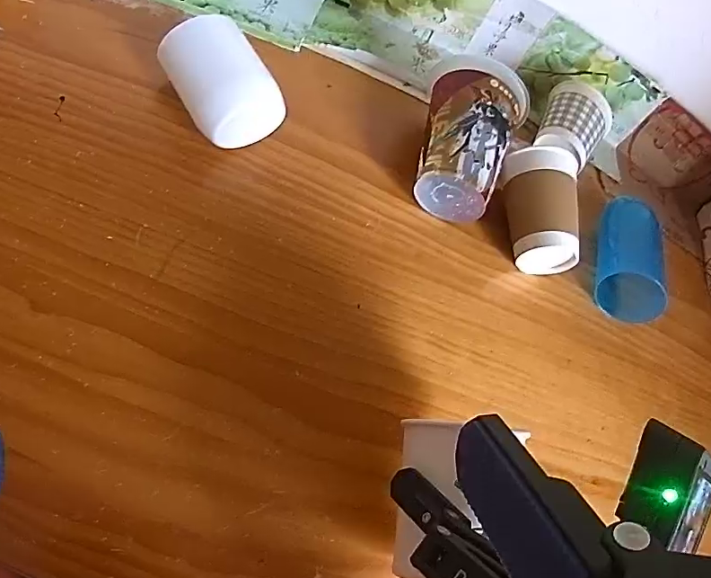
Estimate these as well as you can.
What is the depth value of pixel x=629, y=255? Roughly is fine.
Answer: 417 millimetres
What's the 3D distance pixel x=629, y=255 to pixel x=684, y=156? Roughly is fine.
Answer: 251 millimetres
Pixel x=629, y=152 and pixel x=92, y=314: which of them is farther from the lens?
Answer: Pixel x=629, y=152
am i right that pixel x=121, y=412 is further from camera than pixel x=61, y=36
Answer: No
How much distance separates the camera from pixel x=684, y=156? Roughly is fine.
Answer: 557 millimetres
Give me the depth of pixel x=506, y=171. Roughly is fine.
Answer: 420 millimetres
